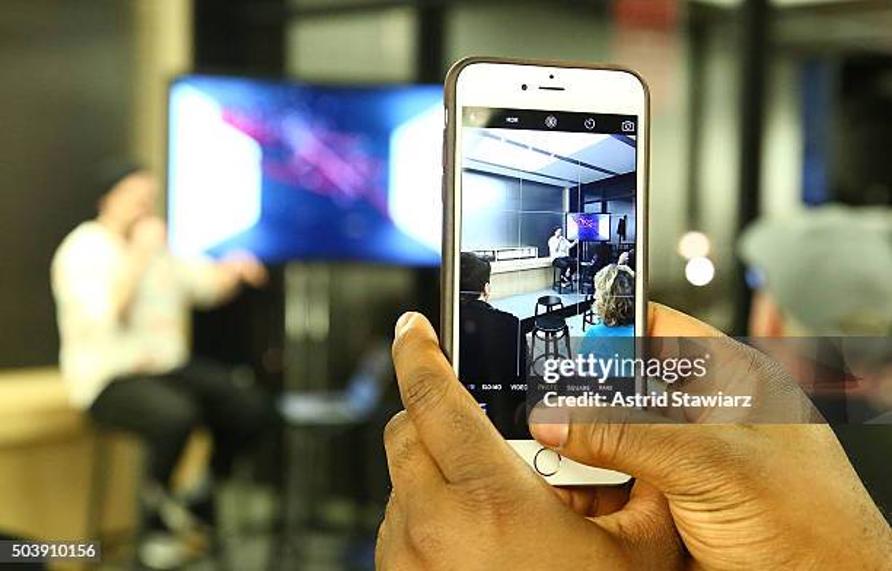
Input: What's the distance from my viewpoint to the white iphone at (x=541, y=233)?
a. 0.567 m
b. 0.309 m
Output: a
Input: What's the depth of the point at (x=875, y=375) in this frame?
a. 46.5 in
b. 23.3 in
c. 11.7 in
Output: b
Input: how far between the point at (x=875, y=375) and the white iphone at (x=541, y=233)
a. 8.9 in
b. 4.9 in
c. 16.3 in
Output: b
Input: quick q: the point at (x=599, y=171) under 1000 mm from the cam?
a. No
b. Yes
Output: b
